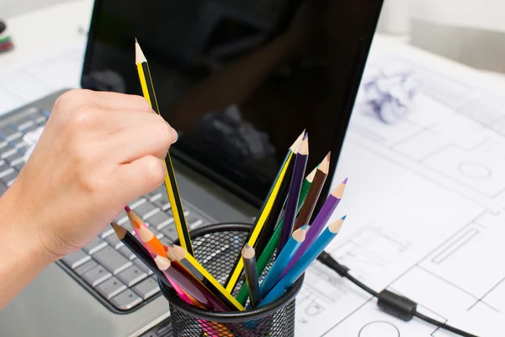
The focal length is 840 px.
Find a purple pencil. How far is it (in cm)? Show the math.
Position in the image: (294, 193)
Opposite edges: (279, 253), (306, 135)
Apparent size = sqrt((306 - 279)^2 + (253 - 135)^2) = 121 px
Actual size: about 7.0 cm
Distance = focal length * actual size / apparent size = 840 * 7.0 / 121 = 48.6 cm
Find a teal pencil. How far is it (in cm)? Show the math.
Position in the image: (304, 261)
Opposite edges: (262, 305), (344, 216)
Apparent size = sqrt((344 - 262)^2 + (305 - 216)^2) = 121 px
Actual size: about 6.7 cm
Distance = focal length * actual size / apparent size = 840 * 6.7 / 121 = 46.5 cm
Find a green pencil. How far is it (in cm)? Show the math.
Position in the image: (275, 240)
Opposite edges: (238, 301), (316, 168)
Apparent size = sqrt((316 - 238)^2 + (301 - 168)^2) = 154 px
Actual size: about 9.3 cm
Distance = focal length * actual size / apparent size = 840 * 9.3 / 154 = 50.7 cm
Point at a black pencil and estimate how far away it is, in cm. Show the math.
Position in the image: (252, 275)
Opposite edges: (247, 243), (256, 307)
Apparent size = sqrt((256 - 247)^2 + (307 - 243)^2) = 65 px
Actual size: about 3.5 cm
Distance = focal length * actual size / apparent size = 840 * 3.5 / 65 = 45.2 cm
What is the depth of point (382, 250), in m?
0.68
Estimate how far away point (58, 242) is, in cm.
50.3
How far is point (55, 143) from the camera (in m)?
0.51
